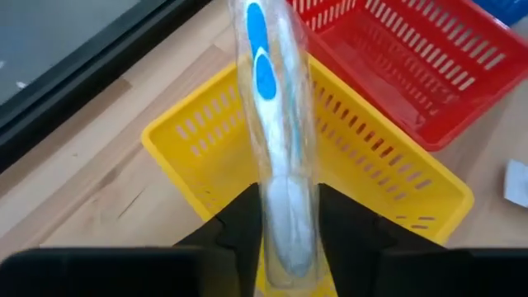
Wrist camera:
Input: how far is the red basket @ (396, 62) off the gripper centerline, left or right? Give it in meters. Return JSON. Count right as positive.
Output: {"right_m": 0.105}
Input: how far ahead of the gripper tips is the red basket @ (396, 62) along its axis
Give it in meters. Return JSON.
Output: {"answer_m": 0.154}
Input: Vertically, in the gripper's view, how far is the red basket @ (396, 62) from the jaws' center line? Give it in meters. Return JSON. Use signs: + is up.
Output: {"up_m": 0.049}
